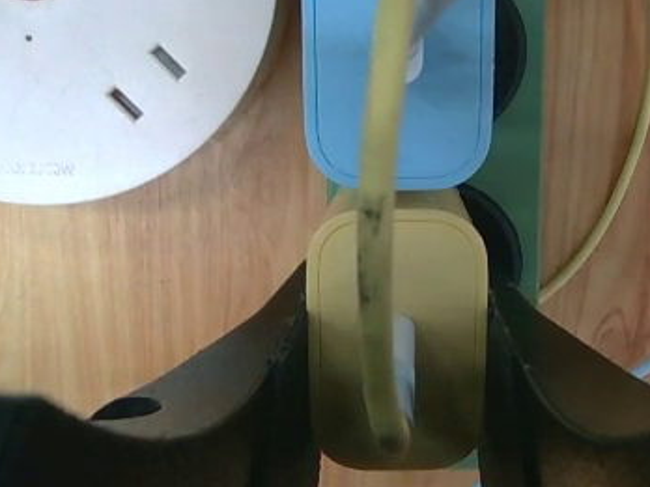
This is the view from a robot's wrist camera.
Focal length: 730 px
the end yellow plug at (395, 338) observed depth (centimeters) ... 10.6
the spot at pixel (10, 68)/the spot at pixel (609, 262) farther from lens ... spot at pixel (609, 262)
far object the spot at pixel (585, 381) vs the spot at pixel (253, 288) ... spot at pixel (253, 288)
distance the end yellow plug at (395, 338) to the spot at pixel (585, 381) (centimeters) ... 3.0
